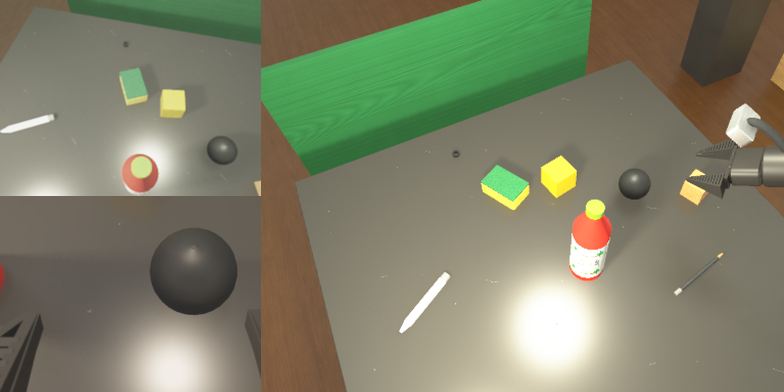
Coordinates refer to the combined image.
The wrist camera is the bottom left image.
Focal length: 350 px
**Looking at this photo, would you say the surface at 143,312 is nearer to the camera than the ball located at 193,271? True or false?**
False.

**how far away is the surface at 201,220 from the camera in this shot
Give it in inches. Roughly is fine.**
13 inches.

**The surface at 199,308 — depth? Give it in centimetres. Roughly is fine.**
25 centimetres.

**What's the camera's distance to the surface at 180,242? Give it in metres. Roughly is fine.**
0.25 metres.

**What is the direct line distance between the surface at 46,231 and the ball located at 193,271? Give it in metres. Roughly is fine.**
0.18 metres.

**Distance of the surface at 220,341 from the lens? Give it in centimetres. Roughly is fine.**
28 centimetres.

